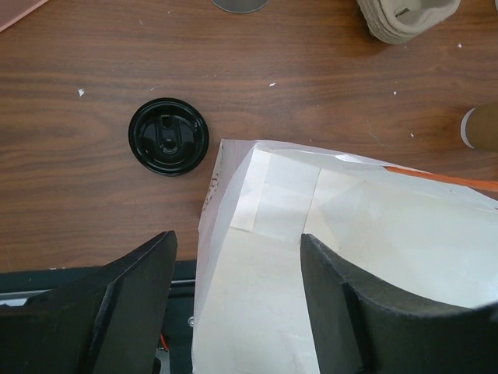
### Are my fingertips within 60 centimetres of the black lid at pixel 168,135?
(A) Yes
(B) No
(A)

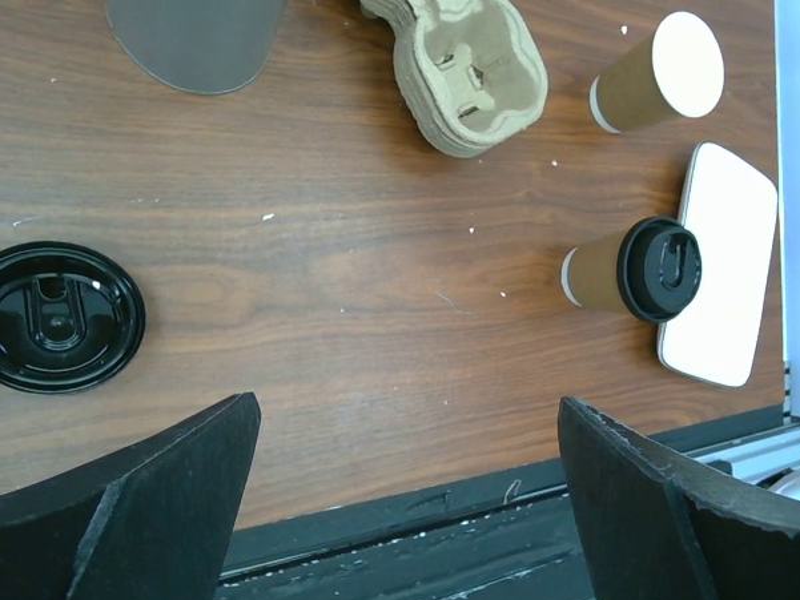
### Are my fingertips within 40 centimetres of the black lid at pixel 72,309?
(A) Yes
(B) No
(A)

